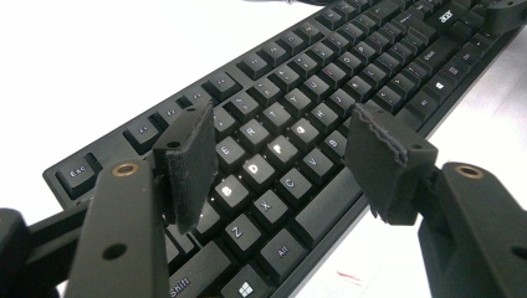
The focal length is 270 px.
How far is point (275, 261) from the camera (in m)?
0.125
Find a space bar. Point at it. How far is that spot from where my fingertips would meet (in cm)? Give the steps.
Where the fingertips would meet: pixel (275, 137), depth ~ 10.8 cm
Space bar: pixel (315, 220), depth ~ 13.7 cm
Forward = object depth - fingertip depth = 13.7 - 10.8 = 2.9 cm
Right of the fingertips ~ 2.1 cm
Down from the fingertips ~ 4.1 cm
Straight-line distance = sqrt(forward**2 + right**2 + down**2) = sqrt(2.9**2 + 2.1**2 + 4.1**2) = 5.4 cm
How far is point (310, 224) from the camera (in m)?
0.135
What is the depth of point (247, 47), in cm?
22.2
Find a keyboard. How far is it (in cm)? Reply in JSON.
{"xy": [394, 55], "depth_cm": 20.4}
